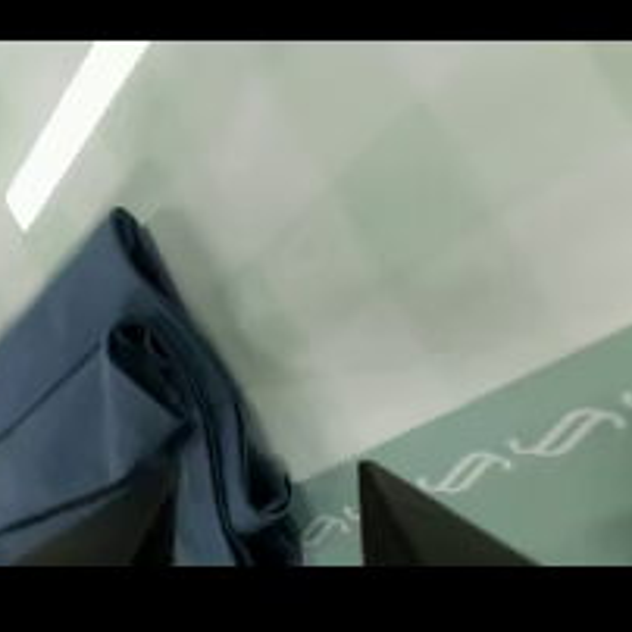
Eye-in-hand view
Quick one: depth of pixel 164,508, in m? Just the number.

0.17

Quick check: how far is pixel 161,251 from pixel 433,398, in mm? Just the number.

129

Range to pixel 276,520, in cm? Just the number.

28

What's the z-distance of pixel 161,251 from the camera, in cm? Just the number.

29

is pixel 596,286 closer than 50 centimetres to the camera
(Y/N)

Y

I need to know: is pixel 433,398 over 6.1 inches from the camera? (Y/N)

Y

